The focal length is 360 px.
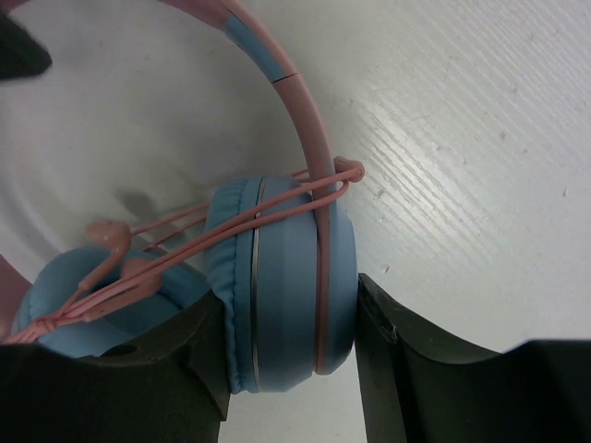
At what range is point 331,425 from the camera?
0.758 ft

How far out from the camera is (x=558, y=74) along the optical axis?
157 mm

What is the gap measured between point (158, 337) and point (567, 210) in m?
0.194

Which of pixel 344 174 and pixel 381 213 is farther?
pixel 381 213

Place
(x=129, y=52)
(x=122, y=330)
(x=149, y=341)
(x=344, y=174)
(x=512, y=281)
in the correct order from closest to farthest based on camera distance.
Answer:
(x=149, y=341) → (x=344, y=174) → (x=122, y=330) → (x=129, y=52) → (x=512, y=281)

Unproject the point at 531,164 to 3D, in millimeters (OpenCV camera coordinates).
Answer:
(112, -30, 171)

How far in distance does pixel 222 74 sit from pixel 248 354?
0.403 feet

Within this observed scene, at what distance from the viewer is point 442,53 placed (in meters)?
0.157

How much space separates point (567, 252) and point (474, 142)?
7.8 centimetres

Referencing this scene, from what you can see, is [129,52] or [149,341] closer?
[149,341]

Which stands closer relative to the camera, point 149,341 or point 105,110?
point 149,341

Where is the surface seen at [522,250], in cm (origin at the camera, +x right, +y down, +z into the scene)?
(11.6, 1.2, 18.5)

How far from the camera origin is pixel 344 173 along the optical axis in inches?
4.64

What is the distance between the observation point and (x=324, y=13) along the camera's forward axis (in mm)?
154

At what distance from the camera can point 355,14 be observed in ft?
0.505

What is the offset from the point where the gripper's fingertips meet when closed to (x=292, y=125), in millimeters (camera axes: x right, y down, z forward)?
(-1, -71, 22)

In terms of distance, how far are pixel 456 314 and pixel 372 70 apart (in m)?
0.136

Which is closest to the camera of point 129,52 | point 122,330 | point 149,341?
point 149,341

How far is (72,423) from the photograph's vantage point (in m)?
0.042

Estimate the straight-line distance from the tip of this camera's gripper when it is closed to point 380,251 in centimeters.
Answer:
6.2

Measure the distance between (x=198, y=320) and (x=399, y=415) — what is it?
0.053 m

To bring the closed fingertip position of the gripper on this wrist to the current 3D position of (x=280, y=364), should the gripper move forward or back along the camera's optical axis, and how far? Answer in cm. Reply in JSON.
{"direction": "back", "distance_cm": 3.5}

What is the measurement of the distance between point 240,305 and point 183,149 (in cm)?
9.9

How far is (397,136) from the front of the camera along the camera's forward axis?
0.557ft

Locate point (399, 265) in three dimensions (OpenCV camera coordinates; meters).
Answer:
(0.054, 0.020, 0.192)

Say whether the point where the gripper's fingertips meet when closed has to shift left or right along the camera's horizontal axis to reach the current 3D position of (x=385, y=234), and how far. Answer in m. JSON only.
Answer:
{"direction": "right", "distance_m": 0.047}

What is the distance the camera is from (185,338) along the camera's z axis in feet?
0.269
